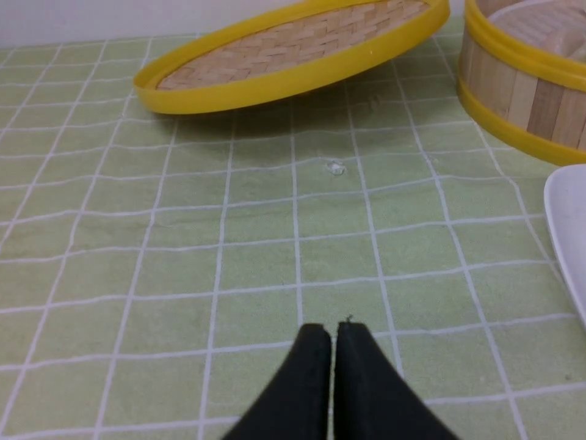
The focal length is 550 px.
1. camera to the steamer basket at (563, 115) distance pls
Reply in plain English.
0.353 metres or so.
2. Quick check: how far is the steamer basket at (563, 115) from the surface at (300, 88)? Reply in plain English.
Around 0.172 metres.
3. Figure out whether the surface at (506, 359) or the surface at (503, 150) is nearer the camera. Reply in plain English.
The surface at (506, 359) is closer.
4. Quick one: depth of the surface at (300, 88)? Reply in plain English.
I'd say 0.348 metres.
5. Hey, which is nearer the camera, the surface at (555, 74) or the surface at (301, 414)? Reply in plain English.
The closer one is the surface at (301, 414).
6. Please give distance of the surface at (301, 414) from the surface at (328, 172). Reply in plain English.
Around 0.318 metres, point to point.
